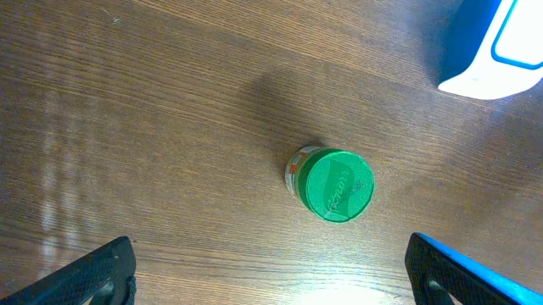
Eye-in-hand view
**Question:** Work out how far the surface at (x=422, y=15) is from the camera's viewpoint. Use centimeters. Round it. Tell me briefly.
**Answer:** The camera is 34 centimeters from the surface at (x=422, y=15).

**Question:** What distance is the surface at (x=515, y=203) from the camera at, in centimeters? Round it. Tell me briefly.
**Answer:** About 38 centimeters.

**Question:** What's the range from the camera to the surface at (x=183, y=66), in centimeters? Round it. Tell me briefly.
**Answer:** Looks like 29 centimeters.

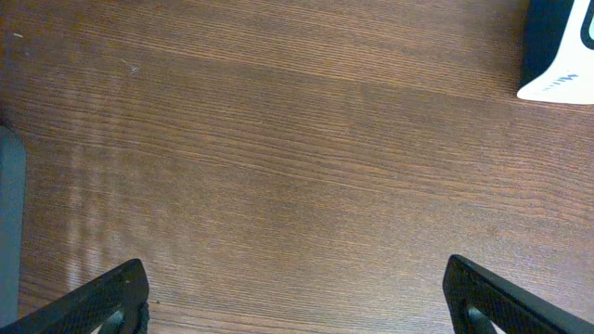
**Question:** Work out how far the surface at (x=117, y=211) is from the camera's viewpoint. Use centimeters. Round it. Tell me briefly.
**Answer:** The camera is 30 centimeters from the surface at (x=117, y=211).

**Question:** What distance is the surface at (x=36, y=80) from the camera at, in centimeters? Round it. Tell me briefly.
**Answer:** About 30 centimeters.

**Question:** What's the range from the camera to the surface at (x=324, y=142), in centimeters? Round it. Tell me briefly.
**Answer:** Looks like 29 centimeters.

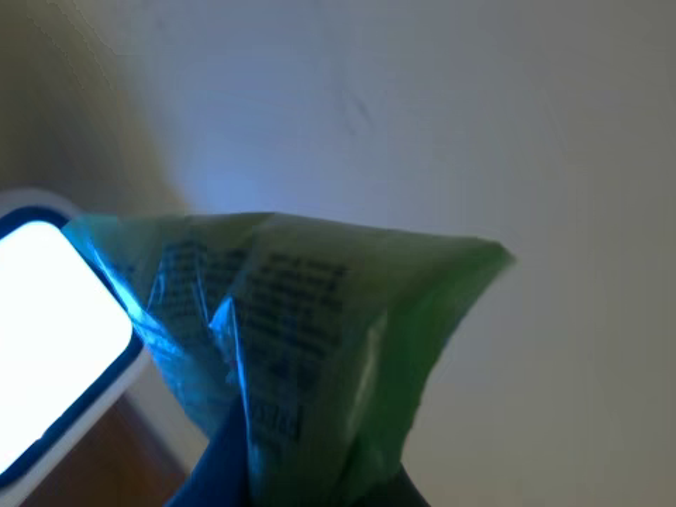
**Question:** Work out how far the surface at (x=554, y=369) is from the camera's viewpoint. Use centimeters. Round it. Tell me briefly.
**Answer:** The camera is 21 centimeters from the surface at (x=554, y=369).

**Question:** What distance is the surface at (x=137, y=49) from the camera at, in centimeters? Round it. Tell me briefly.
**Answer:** About 18 centimeters.

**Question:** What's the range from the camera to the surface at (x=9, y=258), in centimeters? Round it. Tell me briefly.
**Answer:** Looks like 15 centimeters.

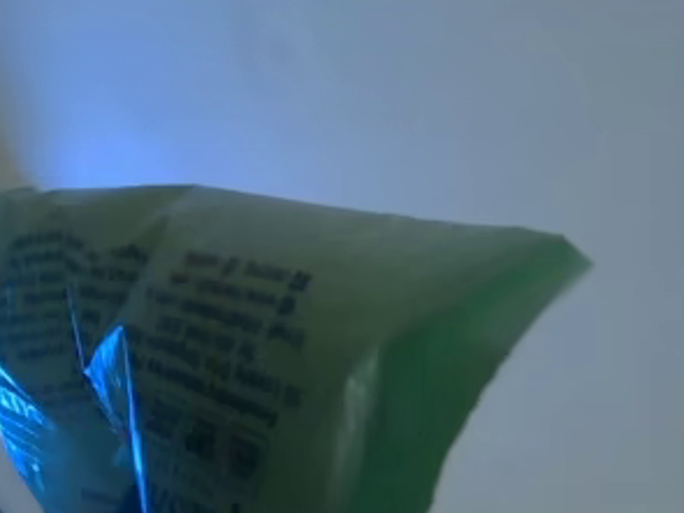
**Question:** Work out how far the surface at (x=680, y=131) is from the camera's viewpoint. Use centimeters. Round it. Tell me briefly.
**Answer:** The camera is 18 centimeters from the surface at (x=680, y=131).

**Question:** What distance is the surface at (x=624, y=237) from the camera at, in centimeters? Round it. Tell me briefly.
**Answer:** About 19 centimeters.

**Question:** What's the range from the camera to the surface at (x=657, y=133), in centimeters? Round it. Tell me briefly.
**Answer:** Looks like 18 centimeters.

